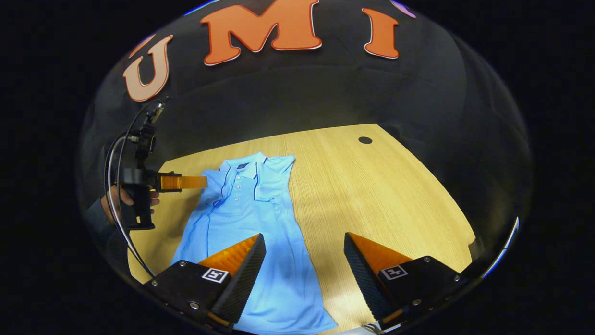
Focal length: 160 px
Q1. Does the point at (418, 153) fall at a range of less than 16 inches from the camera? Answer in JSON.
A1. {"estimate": false}

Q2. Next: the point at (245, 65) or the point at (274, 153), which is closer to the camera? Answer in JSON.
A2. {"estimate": "point at (245, 65)"}

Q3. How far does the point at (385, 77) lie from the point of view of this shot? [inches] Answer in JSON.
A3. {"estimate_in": 16.1}

